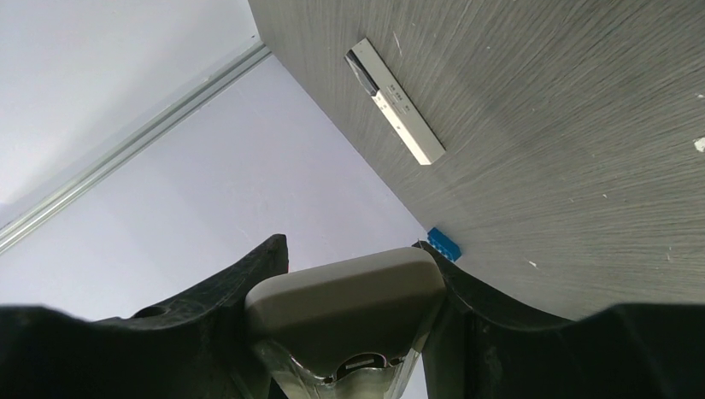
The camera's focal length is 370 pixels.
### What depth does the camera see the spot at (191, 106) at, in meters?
0.810

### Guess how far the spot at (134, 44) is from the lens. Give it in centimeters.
61.0

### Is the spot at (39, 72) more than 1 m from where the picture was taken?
No

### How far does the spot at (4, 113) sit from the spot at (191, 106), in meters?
0.314

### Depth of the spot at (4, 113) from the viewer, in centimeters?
55.7

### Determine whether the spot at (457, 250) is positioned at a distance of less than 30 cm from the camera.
No

